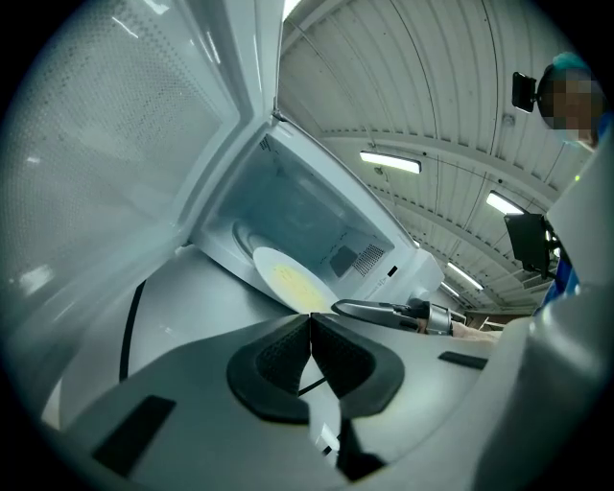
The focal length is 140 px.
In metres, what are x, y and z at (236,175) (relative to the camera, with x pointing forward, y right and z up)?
(0.189, -0.105, 0.101)

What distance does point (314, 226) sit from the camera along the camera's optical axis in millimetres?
467

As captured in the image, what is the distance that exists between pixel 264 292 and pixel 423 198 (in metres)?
3.65

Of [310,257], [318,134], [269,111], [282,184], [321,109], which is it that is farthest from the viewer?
[318,134]

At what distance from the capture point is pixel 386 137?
6.009 ft

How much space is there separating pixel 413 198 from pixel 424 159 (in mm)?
1298

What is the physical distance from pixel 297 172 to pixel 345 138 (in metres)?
2.96

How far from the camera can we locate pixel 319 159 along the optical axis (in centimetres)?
18.8

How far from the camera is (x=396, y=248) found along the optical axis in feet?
0.78

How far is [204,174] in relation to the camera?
0.14 meters

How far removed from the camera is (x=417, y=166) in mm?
1609

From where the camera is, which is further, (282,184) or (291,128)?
(282,184)

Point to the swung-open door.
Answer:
(126,126)

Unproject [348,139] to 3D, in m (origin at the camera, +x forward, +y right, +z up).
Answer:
(2.446, 0.795, 2.047)

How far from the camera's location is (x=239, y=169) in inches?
7.31

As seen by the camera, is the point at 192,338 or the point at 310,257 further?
the point at 310,257

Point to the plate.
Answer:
[287,281]

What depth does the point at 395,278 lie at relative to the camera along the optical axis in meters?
0.24
